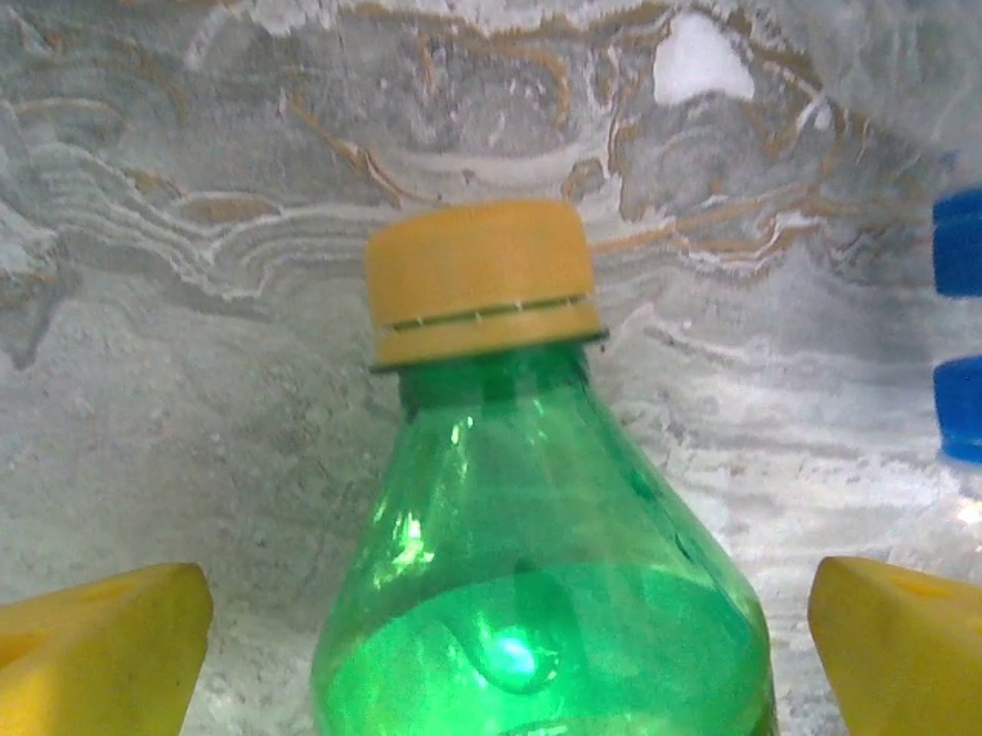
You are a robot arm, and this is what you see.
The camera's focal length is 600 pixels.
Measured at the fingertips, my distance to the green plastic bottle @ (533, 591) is 6 mm.
